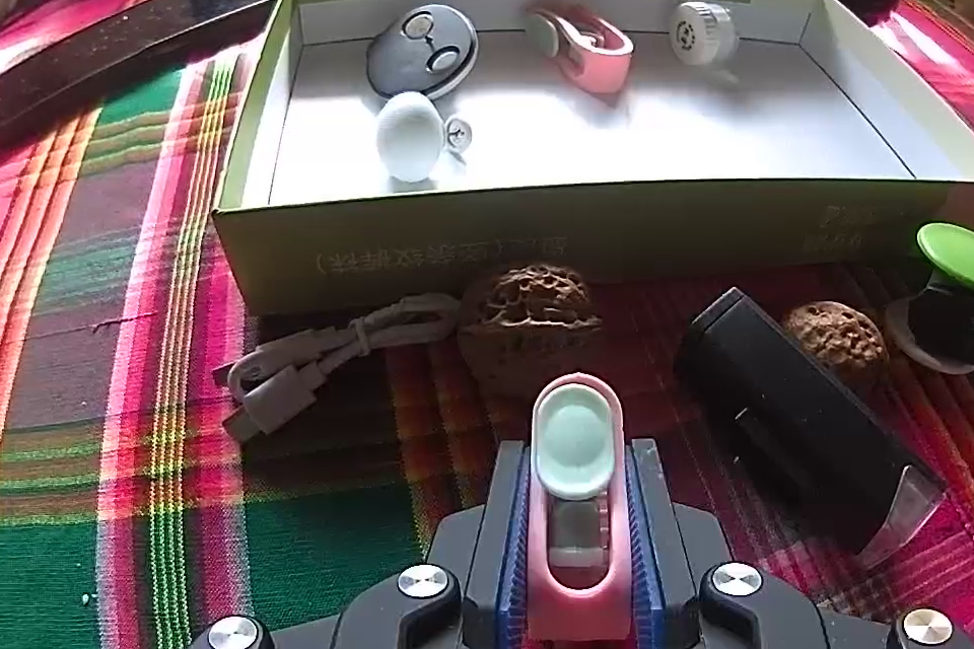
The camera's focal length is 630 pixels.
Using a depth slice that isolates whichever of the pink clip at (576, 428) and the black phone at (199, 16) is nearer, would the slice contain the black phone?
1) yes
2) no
2
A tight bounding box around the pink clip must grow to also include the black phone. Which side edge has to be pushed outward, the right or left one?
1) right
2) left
2
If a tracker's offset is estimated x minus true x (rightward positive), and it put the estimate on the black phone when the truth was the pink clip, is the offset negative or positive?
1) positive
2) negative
2
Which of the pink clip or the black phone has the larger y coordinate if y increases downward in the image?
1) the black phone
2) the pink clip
2
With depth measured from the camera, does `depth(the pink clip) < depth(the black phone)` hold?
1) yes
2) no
1
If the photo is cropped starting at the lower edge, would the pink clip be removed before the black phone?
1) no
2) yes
2
